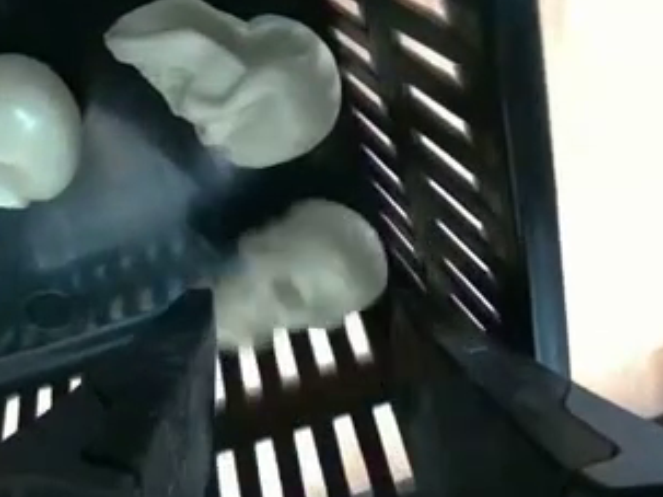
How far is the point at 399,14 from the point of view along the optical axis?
82 mm

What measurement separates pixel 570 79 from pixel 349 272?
52 millimetres

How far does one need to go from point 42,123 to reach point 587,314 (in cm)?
12.2

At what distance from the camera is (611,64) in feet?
0.423

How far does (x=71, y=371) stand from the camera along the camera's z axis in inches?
5.58

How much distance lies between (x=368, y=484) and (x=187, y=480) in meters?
0.045

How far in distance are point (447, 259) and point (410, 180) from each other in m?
0.012

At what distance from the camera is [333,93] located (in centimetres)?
10.7

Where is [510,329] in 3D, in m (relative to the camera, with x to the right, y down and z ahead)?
(0.022, 0.010, 0.094)

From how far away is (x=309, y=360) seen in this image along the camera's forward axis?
132 mm

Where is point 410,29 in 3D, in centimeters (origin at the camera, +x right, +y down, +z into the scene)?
(0.9, -2.5, 8.2)

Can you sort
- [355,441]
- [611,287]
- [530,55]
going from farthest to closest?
[611,287] → [355,441] → [530,55]

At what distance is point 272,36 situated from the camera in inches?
4.01

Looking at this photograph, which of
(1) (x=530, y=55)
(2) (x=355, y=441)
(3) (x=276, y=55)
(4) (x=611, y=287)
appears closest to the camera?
(1) (x=530, y=55)

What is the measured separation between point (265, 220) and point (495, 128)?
6.4 cm

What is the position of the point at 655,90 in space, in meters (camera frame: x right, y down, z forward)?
(0.058, -0.029, 0.134)

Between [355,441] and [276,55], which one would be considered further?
[355,441]

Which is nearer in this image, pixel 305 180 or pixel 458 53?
pixel 458 53

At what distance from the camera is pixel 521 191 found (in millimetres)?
77

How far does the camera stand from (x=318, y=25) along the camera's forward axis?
0.110 metres

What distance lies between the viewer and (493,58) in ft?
0.222

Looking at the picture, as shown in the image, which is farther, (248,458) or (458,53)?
(248,458)

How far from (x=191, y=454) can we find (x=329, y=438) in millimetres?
45
